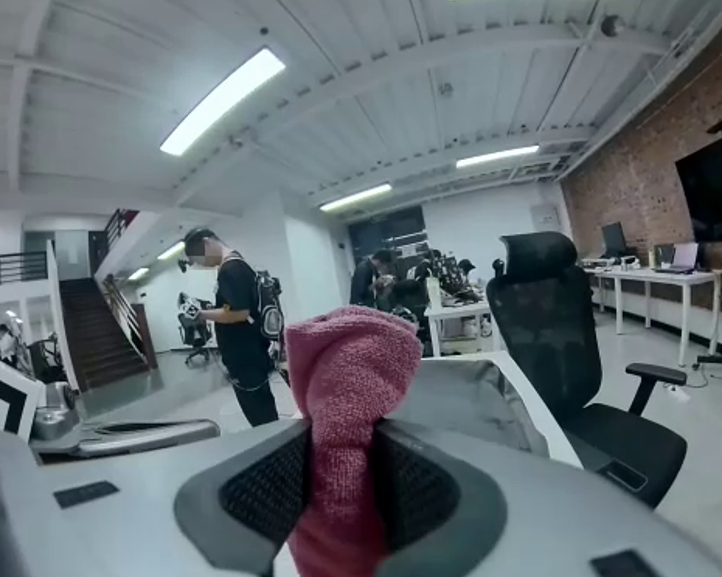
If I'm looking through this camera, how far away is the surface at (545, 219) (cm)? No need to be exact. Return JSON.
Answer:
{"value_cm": 403}
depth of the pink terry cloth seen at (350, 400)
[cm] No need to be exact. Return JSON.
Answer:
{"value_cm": 9}
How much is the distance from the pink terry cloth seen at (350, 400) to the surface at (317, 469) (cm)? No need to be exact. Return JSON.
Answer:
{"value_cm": 3}
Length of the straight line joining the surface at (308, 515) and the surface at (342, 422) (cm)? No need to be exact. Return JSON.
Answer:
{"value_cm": 5}
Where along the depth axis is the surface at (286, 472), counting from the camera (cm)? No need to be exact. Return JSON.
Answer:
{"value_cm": 7}
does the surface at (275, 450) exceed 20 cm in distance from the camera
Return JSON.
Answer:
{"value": false}
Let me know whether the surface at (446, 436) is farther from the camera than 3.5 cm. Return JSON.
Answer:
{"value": true}
